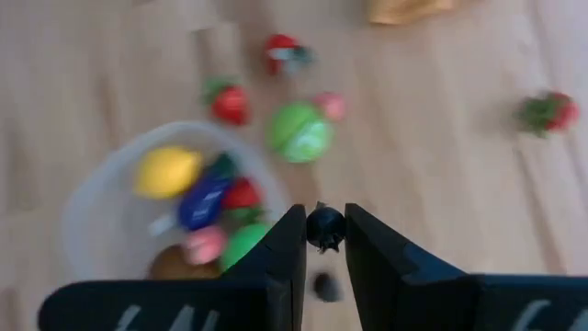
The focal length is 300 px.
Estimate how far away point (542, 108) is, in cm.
25.6
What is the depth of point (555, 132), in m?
0.260
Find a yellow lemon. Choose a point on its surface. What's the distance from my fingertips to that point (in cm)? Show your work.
Where the fingertips would meet: at (328, 217), depth ≈ 10.9 cm
Yellow lemon: at (170, 165), depth ≈ 23.5 cm
Forward = object depth - fingertip depth = 23.5 - 10.9 = 12.6 cm
Right of the fingertips ≈ -11.2 cm
Down from the fingertips ≈ -1.9 cm
Straight-line distance = √(forward² + right² + down²) = √(12.6² + (-11.2)² + (-1.9)²) = 17.0 cm
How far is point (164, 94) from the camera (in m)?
0.277
